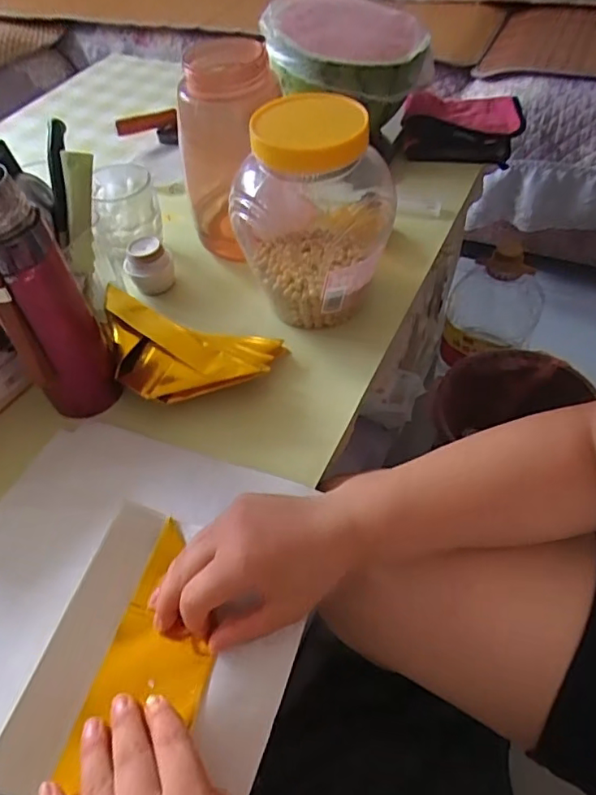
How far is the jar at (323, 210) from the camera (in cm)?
50.7
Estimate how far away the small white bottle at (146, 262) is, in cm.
59.3
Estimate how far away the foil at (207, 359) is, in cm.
49.6
